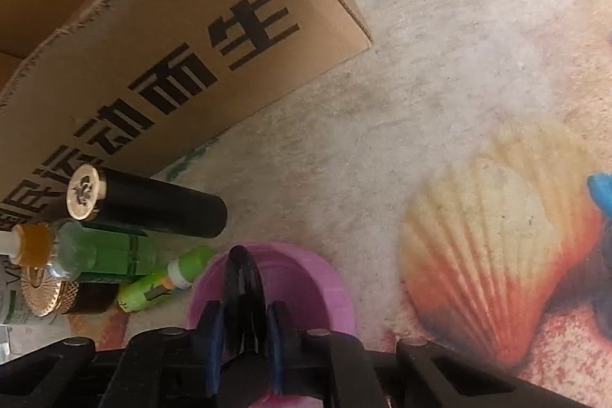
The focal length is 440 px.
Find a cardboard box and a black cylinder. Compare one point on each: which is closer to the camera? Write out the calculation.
Cardboard box: pixel (118, 25), depth ≈ 13.7 cm
Black cylinder: pixel (99, 194), depth ≈ 16.2 cm
Compare the depths: 13.7 < 16.2
Closer: cardboard box
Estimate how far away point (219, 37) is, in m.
0.16
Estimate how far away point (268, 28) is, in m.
0.16
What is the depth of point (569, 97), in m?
0.13
